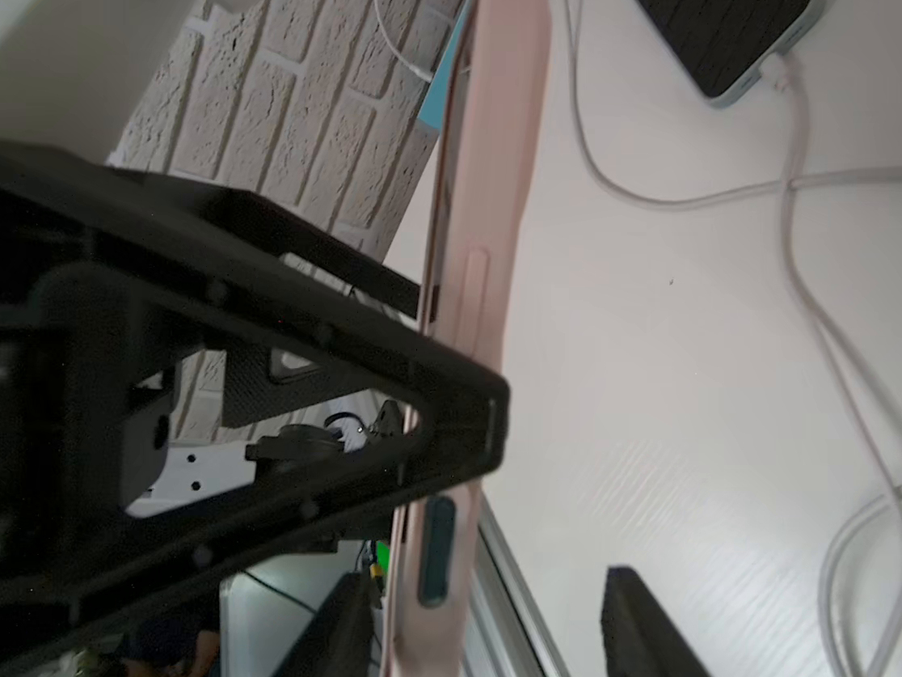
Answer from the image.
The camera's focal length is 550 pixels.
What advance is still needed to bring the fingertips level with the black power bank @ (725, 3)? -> Still 302 mm.
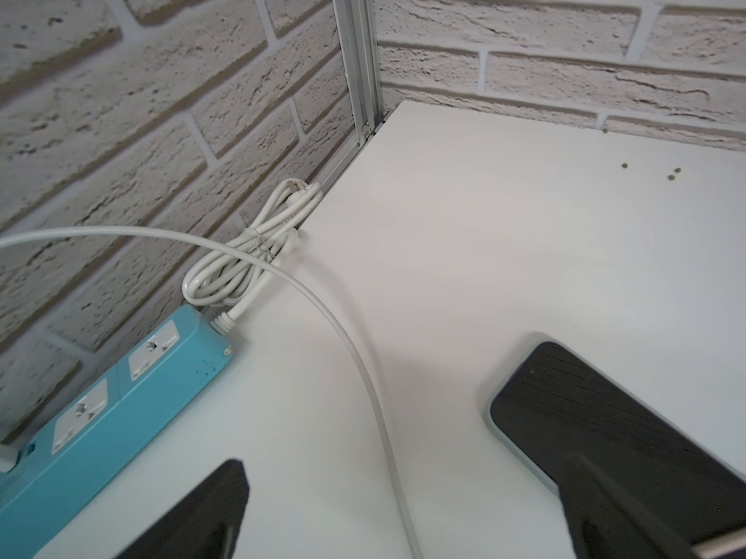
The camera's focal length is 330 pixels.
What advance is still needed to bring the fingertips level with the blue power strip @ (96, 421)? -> Still 75 mm.
